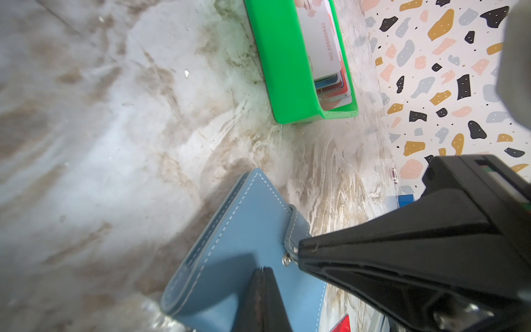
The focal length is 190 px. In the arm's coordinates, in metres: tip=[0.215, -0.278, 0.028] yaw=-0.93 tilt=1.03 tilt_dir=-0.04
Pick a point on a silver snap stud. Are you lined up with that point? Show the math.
Silver snap stud: at (286, 260)
Where the gripper would land if lowered vertically: (241, 272)
Error right in the picture ≈ 0.014 m
Error up in the picture ≈ 0.007 m
Picture right, in the arm's axes = (cos(yaw), sin(yaw)) = (cos(-0.93), sin(-0.93)) = (0.598, -0.802)
Picture up, in the arm's axes = (-sin(yaw), cos(yaw)) = (0.802, 0.598)
Move = error right · picture right + error up · picture up = 0.014 · (0.598, -0.802) + 0.007 · (0.802, 0.598) = (0.014, -0.007) m
New position = tip + move = (0.215, -0.278) + (0.014, -0.007) = (0.229, -0.285) m
Length of the move = √(0.014² + (-0.007)²) = 0.016 m
Lined up (within 0.02 m)? 0.016 < 0.02, so yes
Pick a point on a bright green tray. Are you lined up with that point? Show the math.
Bright green tray: at (275, 57)
Where the gripper would land if lowered vertically: (241, 272)
Error right in the picture ≈ 0.009 m
Error up in the picture ≈ 0.132 m
Picture right, in the arm's axes = (cos(yaw), sin(yaw)) = (cos(-0.93), sin(-0.93)) = (0.598, -0.802)
Picture up, in the arm's axes = (-sin(yaw), cos(yaw)) = (0.802, 0.598)
Move = error right · picture right + error up · picture up = 0.009 · (0.598, -0.802) + 0.132 · (0.802, 0.598) = (0.111, 0.072) m
New position = tip + move = (0.215, -0.278) + (0.111, 0.072) = (0.326, -0.206) m
Length of the move = √(0.111² + 0.072²) = 0.132 m
Lined up (within 0.02 m)? 0.132 ≥ 0.02, so no
